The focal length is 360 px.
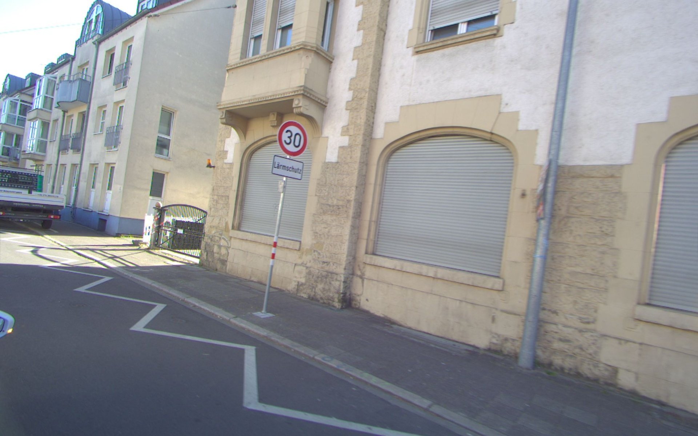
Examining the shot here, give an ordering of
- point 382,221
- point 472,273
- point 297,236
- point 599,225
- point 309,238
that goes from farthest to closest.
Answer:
point 297,236
point 309,238
point 382,221
point 472,273
point 599,225

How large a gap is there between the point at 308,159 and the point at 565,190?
5285mm

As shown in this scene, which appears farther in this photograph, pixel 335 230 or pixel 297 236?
pixel 297 236

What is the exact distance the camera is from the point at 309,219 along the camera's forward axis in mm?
7868

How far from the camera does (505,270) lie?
5.69 metres

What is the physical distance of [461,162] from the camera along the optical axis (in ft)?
21.0

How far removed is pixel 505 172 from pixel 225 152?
24.5ft

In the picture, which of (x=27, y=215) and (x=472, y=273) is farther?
(x=27, y=215)

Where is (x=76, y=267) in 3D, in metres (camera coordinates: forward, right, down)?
(8.11, -6.20, 0.87)

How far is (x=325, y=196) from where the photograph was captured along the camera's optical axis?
767 cm

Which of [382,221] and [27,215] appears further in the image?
[27,215]

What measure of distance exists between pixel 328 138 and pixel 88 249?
9.02 m

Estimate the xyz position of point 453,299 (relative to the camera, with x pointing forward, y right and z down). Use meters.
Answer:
(6.04, 1.73, 1.17)

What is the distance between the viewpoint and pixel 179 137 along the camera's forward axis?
53.7 feet

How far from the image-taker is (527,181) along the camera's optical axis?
553 centimetres

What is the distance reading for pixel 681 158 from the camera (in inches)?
183

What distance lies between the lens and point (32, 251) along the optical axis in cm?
955

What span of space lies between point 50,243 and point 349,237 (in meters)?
10.8

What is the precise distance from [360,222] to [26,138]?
3276 cm

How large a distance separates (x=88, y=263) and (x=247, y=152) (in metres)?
4.76

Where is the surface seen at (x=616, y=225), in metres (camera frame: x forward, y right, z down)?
(4.80, 3.56, -0.03)

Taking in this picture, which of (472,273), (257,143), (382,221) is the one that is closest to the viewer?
(472,273)

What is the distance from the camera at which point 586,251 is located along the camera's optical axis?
4958 mm
